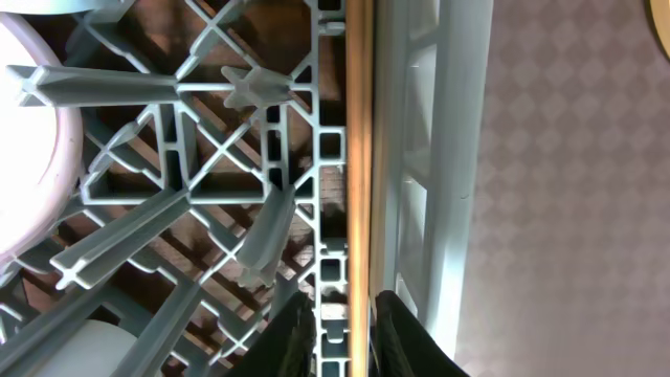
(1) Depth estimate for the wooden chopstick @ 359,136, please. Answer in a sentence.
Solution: It's about 15.4 centimetres away.
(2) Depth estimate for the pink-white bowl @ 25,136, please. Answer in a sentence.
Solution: It's about 10.3 centimetres away.
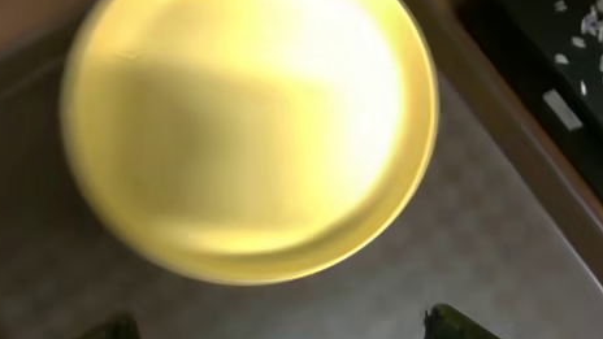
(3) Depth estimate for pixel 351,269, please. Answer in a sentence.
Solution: It's about 22.2 centimetres away.
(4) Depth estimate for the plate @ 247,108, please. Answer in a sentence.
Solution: It's about 22.7 centimetres away.
